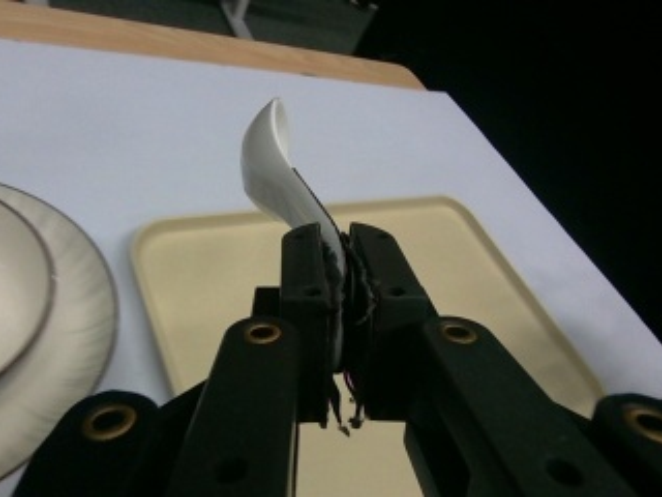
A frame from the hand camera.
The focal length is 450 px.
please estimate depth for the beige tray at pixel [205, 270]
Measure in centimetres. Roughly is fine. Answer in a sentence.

Relative to the camera, the beige tray at pixel [205, 270] sits at a depth of 32cm.

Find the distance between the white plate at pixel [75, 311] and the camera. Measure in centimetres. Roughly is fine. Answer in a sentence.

From the look of it, the white plate at pixel [75, 311] is 24cm from the camera.

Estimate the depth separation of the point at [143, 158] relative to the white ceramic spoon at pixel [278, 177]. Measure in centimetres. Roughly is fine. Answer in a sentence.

Relative to the white ceramic spoon at pixel [278, 177], the point at [143, 158] is further back by 22cm.

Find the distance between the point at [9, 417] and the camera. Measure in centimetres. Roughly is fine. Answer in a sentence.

Looking through the camera, the point at [9, 417] is about 20cm away.

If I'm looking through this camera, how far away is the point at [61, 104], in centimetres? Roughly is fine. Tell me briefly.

The point at [61, 104] sits 35cm from the camera.

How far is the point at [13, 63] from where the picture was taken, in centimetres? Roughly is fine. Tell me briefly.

The camera is separated from the point at [13, 63] by 35cm.

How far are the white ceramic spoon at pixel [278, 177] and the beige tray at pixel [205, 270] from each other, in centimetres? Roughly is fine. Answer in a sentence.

Taking depth into account, the white ceramic spoon at pixel [278, 177] and the beige tray at pixel [205, 270] are 20cm apart.

